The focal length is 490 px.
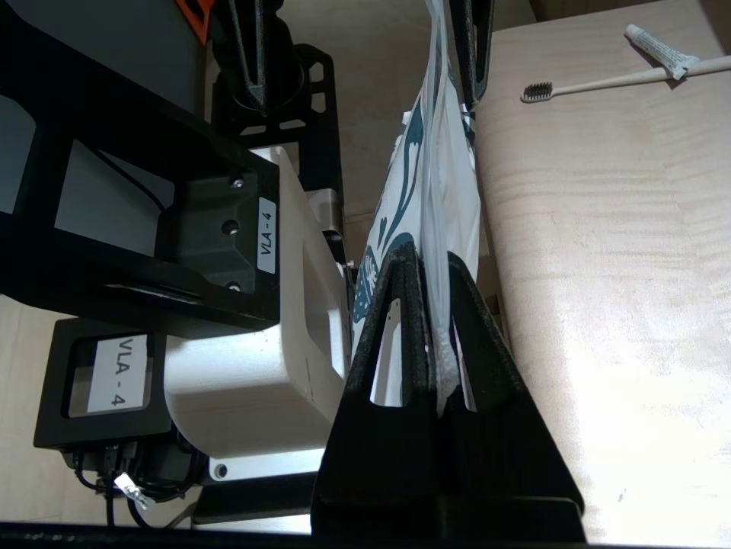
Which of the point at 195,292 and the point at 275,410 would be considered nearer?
the point at 195,292

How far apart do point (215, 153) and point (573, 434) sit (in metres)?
0.272

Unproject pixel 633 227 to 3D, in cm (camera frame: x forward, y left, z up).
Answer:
(35.6, -19.9, 3.5)

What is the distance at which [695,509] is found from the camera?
28.0cm

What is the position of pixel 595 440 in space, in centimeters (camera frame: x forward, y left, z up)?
(30.7, -14.7, -10.6)

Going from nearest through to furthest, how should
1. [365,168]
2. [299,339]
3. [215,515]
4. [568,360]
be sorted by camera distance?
[299,339] → [568,360] → [215,515] → [365,168]

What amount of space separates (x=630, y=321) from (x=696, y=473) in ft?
0.326

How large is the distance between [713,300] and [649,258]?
0.158ft

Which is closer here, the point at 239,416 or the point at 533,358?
the point at 239,416

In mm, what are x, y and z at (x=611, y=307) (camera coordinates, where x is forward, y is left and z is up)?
(336, -173, -23)

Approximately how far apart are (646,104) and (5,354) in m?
1.580

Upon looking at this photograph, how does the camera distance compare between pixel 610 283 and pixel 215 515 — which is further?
pixel 215 515

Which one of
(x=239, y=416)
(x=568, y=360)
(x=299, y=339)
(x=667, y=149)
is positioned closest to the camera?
(x=299, y=339)

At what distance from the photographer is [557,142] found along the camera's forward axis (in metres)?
0.397

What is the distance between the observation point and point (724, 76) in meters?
0.390

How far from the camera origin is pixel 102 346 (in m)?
0.467

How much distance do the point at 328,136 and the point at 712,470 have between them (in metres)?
0.473

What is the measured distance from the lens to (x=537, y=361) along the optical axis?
339 mm

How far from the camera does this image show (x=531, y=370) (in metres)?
0.339

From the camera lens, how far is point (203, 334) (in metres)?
0.228

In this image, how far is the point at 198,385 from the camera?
237mm

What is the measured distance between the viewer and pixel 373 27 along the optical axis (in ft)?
5.148

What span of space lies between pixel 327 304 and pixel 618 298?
0.743 feet
